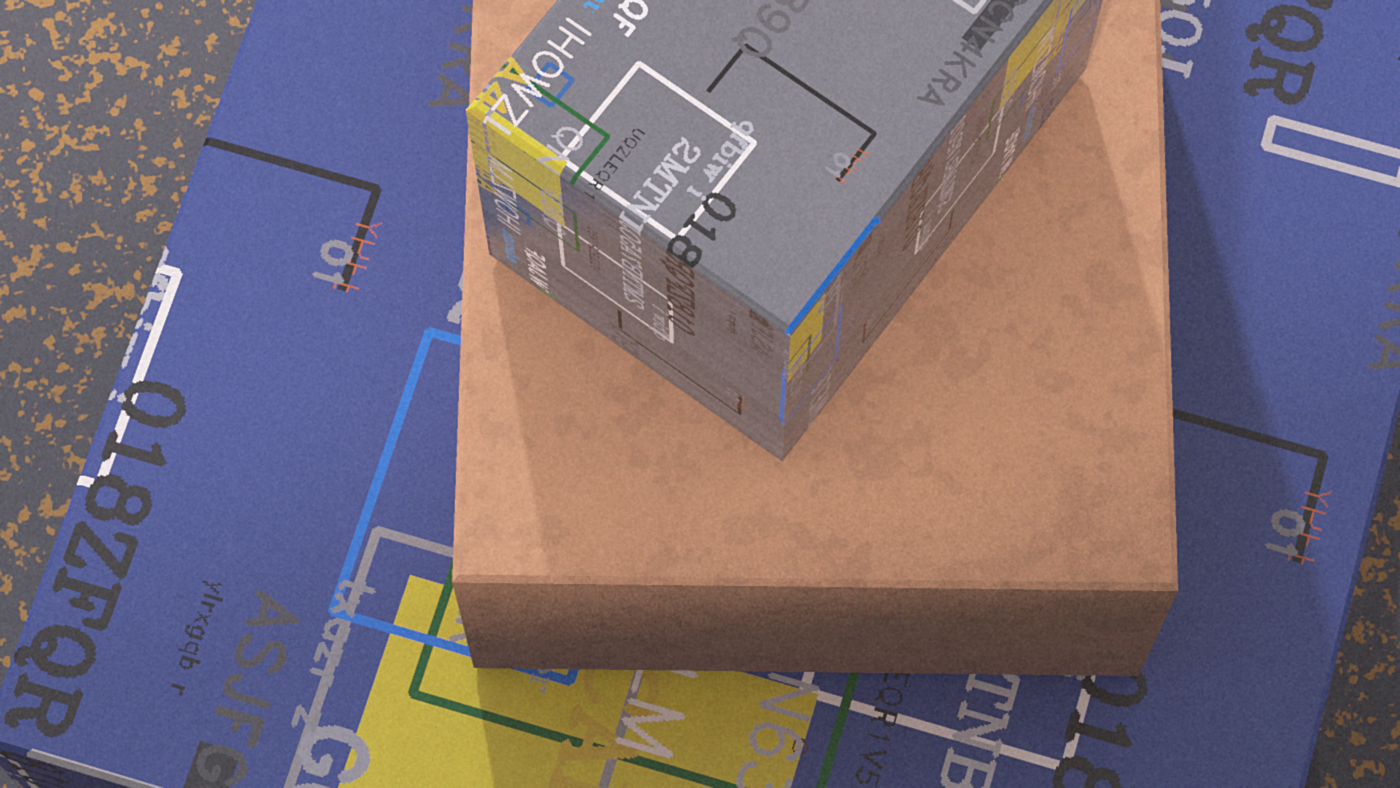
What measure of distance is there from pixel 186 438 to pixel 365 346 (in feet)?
0.09

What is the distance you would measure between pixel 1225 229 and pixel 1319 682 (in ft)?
0.21

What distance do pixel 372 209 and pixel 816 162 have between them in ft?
0.37

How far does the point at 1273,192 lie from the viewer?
499mm

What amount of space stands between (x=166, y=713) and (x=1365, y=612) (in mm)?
231

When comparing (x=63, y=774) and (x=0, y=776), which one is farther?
(x=0, y=776)

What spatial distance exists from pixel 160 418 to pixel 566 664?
2.58 inches

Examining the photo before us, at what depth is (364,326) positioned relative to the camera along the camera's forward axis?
1.616 feet

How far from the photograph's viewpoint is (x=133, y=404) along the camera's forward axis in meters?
0.49

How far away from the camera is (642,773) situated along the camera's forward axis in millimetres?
473

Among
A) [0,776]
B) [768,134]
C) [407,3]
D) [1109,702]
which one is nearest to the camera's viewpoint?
[768,134]

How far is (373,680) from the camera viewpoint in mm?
477

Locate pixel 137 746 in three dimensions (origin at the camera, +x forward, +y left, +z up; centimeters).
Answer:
(47.4, 7.4, -4.6)

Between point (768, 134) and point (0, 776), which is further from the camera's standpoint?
point (0, 776)

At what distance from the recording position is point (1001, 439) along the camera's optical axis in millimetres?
441

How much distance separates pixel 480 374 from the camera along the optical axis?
0.44m

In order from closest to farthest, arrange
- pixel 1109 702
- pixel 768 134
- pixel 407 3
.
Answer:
1. pixel 768 134
2. pixel 1109 702
3. pixel 407 3

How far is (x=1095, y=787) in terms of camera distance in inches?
18.59

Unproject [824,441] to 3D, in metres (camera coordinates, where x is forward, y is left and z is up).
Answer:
(0.441, -0.015, -0.006)

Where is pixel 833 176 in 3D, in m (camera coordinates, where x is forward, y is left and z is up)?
(0.402, -0.015, 0.024)

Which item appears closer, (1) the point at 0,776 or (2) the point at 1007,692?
(2) the point at 1007,692

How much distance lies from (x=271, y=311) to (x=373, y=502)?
1.22 inches

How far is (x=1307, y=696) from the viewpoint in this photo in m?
0.48
